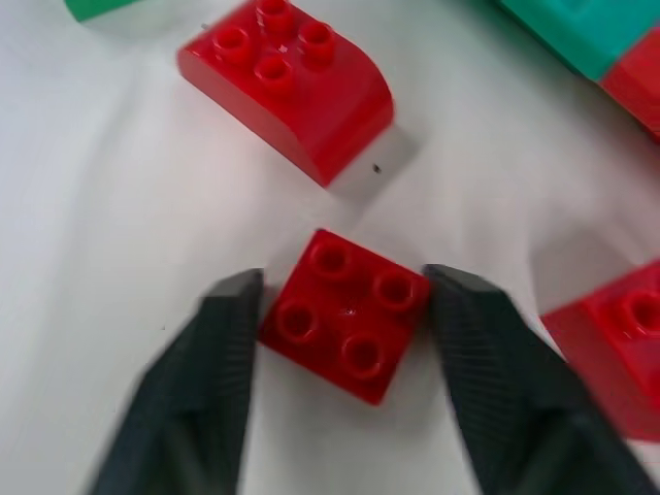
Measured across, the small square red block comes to 3.1 cm.
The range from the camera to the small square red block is 9.2 cm.
